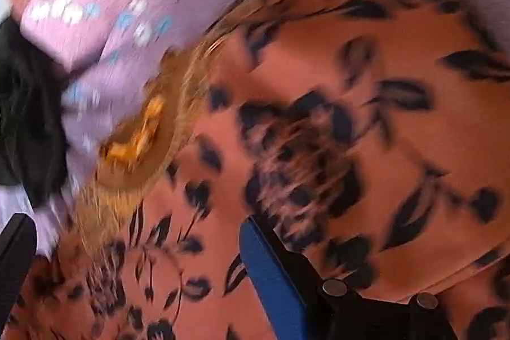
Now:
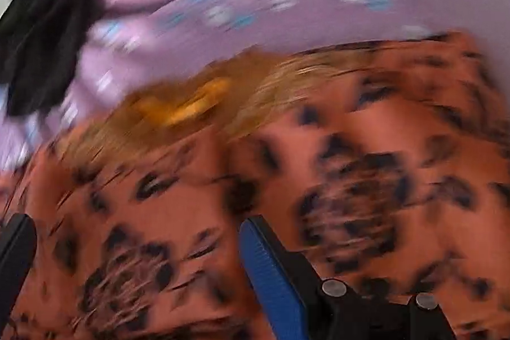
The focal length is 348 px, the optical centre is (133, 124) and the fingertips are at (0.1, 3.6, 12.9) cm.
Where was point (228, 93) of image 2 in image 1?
[163, 108]
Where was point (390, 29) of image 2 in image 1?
out of view
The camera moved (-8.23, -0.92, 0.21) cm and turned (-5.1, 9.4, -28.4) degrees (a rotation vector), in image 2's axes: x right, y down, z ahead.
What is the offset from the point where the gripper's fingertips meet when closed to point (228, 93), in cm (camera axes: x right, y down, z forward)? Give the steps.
In image 1: (163, 108)
Lens distortion: small
Corrected for the turn = (163, 108) rotated by (5.1, -9.4, 28.4) degrees = (120, 80)
Parallax in x = 120 - 228 = -108 px
Pixels from centre = 120 - 133 = -13 px
Depth = (focal length * move right - pixels from centre * move ahead) / parallax = (348 * (-8.23) - (-13) * 0.21) / (-108) = (-2864.04 - (-2.73)) / (-108) = -2861.31 / (-108) = 26.5 cm
Right of the camera ≈ 7.4 cm
Down from the camera ≈ -2.4 cm
Offset = (right, down, depth) - fingertips = (7.4, -2.4, 26.5) - (0.1, 3.6, 12.9) = (7.3, -6.0, 13.6) cm
Would the fingertips close on that exact spot? no
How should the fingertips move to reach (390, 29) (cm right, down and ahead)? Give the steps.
In image 1: out of view, so can't triangulate
Estimated depth ≈ 21.1 cm
Right of the camera ≈ 20.2 cm
Down from the camera ≈ -7.5 cm
Offset = (right, down, depth) - fingertips = (20.2, -7.5, 21.1) - (0.1, 3.6, 12.9) = (20.1, -11.1, 8.2) cm
Would the fingertips close on that exact spot? no
